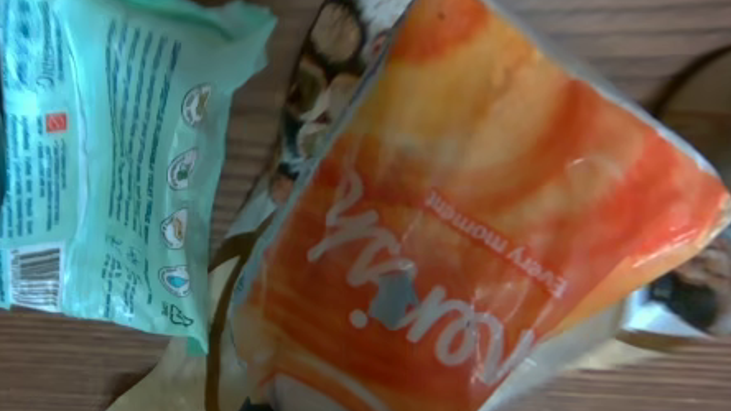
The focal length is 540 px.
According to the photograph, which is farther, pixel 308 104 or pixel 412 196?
pixel 308 104

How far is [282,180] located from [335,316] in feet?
0.37

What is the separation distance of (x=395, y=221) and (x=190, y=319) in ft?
0.41

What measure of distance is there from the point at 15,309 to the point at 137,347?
46mm

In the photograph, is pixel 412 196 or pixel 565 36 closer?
pixel 412 196

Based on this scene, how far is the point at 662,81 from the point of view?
0.18m

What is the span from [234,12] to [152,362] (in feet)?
0.44

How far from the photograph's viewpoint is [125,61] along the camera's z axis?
134 millimetres

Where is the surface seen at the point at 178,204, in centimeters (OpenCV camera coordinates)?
(-5.3, 0.0, 14.7)

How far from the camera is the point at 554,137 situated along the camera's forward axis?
0.07 meters

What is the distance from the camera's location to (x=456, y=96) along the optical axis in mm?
68

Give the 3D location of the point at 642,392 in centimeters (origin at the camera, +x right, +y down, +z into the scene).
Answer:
(11.2, 7.6, 22.2)

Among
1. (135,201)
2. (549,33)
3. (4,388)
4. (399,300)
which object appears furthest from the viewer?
(4,388)

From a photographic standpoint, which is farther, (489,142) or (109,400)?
(109,400)

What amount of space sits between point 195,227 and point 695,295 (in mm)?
144

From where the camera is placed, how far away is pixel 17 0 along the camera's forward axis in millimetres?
126

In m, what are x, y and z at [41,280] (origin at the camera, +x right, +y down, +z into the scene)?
(-0.101, 0.023, 0.159)

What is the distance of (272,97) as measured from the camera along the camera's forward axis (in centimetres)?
17.0

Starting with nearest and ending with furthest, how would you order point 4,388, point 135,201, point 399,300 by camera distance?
1. point 399,300
2. point 135,201
3. point 4,388

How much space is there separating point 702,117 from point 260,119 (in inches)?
5.18

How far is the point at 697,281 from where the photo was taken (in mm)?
151

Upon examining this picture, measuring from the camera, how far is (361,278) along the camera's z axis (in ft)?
0.22

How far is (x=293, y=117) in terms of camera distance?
17.0cm
